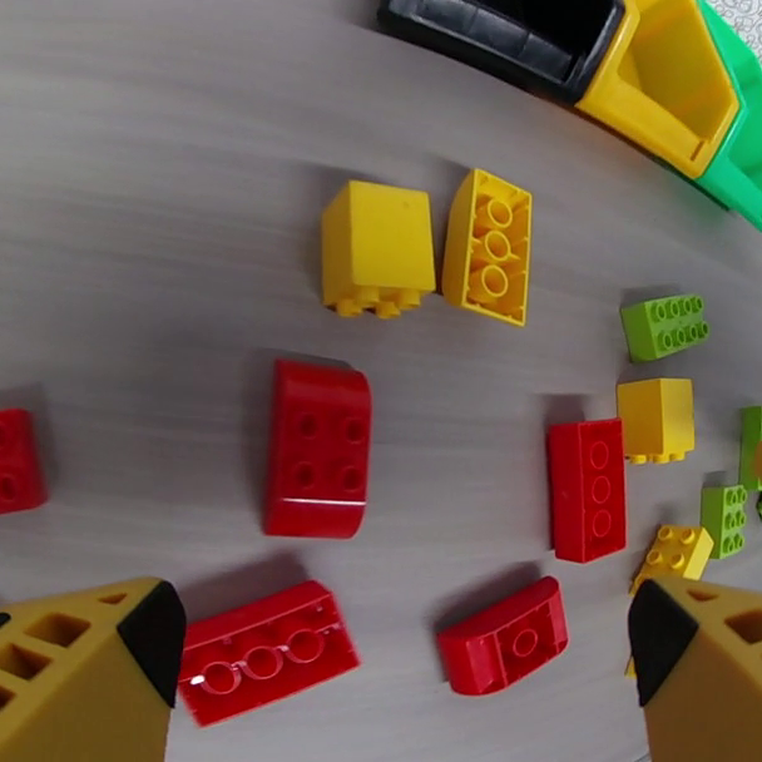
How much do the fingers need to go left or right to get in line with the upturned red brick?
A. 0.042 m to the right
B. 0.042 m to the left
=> B
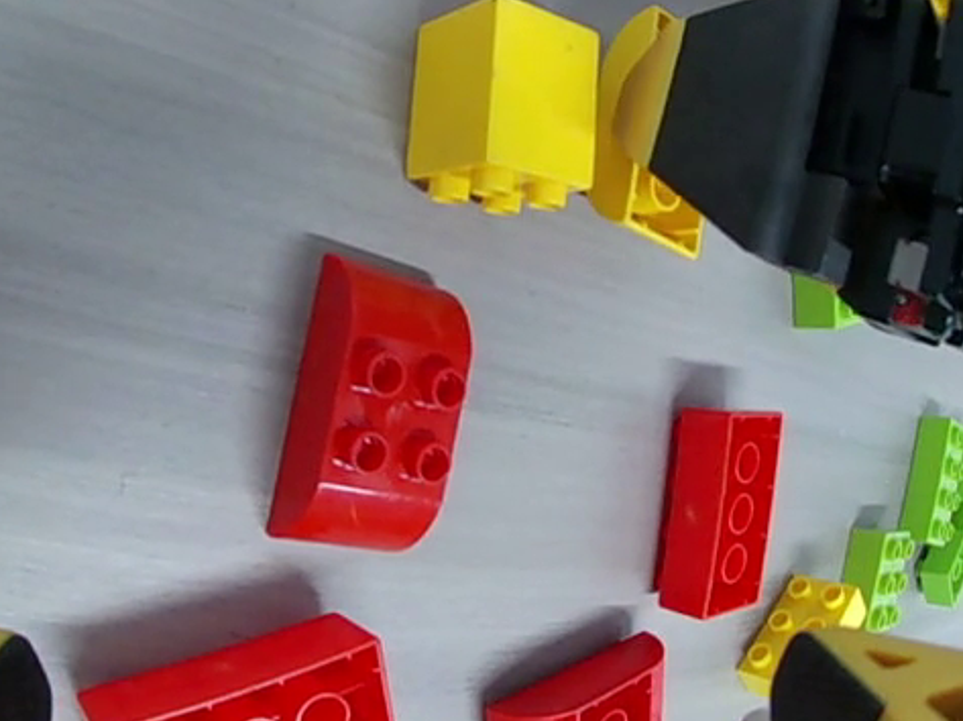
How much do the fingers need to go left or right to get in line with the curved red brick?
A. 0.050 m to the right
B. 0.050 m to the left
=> A
